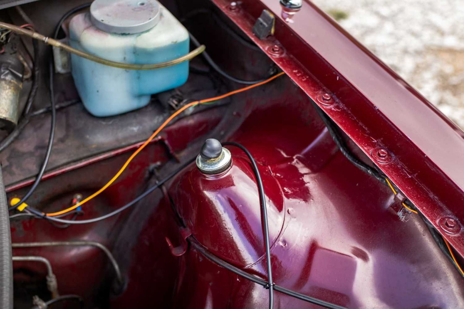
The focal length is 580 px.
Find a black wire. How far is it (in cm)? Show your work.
Pixel: (51, 106)
Opposite edges: (29, 209), (68, 11)
Size in pixels = √((68 − 29)² + (209 − 11)²) = 202 px
Real size ≈ 29.6 cm
Distance from the camera = focal length × real size ÷ size in pixels = 580 × 29.6 ÷ 202 = 85.0 cm
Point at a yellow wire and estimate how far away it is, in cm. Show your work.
Pixel: (153, 136)
Opposite edges: (46, 214), (281, 72)
Size in pixels = √((281 − 46)² + (214 − 72)²) = 275 px
Real size ≈ 43.2 cm
Distance from the camera = focal length × real size ÷ size in pixels = 580 × 43.2 ÷ 275 = 91.1 cm
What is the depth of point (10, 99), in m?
0.844
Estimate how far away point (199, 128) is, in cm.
97.6
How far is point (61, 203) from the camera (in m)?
0.915
